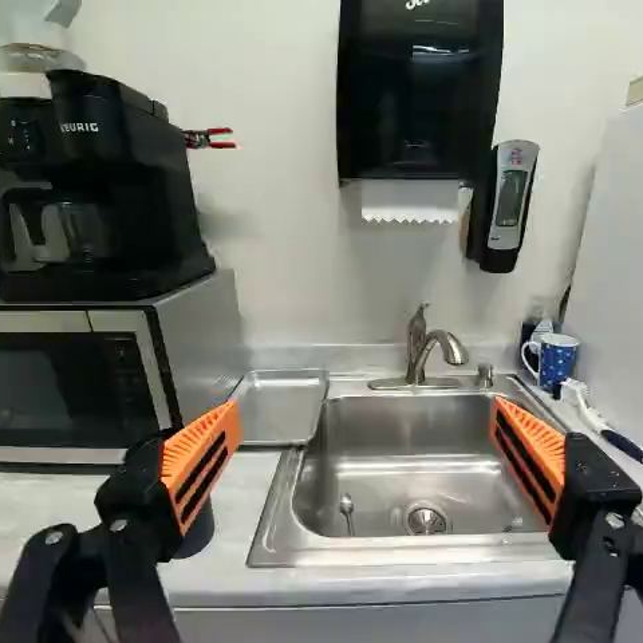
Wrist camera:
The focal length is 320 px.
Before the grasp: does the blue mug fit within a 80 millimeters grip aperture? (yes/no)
no
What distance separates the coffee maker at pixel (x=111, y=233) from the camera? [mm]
595 millimeters
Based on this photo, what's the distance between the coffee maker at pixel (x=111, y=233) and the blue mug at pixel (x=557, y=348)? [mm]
1011 millimeters
